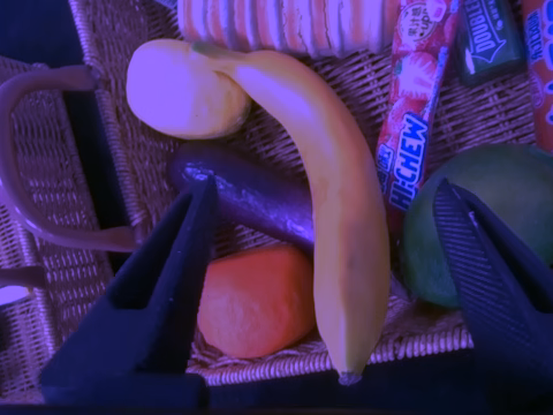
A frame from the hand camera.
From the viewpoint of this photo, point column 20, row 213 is 19.3cm away.
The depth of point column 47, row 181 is 31.6cm.
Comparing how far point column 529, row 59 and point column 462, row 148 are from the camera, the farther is point column 462, row 148.
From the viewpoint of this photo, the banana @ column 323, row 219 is 17.8cm away.
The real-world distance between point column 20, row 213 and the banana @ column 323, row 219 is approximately 15.1cm.
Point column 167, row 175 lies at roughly 25.2cm from the camera.
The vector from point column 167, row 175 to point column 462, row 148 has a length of 18.3cm.
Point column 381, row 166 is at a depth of 19.7cm.
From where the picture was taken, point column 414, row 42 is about 17.8cm away.
